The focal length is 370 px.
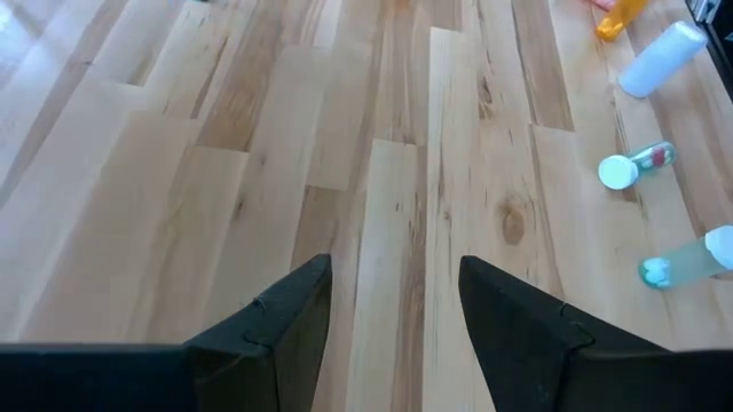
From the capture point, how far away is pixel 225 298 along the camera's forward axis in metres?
0.226

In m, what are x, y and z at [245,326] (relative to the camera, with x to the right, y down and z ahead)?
(-0.021, 0.020, 0.064)

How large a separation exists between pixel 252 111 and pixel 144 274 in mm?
139

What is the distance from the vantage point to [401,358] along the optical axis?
22.6cm

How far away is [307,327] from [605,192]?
309 mm

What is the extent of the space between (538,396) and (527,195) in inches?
9.61

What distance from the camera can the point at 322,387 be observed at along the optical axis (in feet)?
0.700

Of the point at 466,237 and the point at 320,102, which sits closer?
the point at 466,237

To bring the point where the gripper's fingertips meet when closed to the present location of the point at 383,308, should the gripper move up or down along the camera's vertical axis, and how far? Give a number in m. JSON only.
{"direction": "down", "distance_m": 0.044}

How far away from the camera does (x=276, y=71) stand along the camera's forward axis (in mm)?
308

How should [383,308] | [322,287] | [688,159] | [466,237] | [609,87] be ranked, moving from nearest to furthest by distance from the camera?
[322,287]
[383,308]
[466,237]
[688,159]
[609,87]

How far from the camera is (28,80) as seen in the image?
27.0cm

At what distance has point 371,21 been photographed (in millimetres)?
352

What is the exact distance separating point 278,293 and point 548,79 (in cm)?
36.2

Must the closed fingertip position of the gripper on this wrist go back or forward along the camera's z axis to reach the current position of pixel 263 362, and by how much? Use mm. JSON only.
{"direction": "back", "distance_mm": 58}

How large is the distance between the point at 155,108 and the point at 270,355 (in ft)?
0.924

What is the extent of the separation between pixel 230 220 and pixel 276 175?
0.148 ft

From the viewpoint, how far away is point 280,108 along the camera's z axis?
0.958 feet

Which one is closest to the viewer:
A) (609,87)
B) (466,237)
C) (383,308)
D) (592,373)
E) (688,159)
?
(592,373)

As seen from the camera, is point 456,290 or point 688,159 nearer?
point 456,290

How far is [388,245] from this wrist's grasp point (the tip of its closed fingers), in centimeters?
14.6

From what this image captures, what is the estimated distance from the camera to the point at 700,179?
0.323 meters

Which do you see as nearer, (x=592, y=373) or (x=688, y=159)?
(x=592, y=373)

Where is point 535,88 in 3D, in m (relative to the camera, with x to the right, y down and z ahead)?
(0.155, -0.112, 0.343)

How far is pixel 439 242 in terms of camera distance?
0.860ft

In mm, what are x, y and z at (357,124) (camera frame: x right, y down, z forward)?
(-9, -68, 296)

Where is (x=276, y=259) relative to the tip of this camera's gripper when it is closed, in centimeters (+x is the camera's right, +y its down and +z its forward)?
(-7.0, 1.4, 13.1)
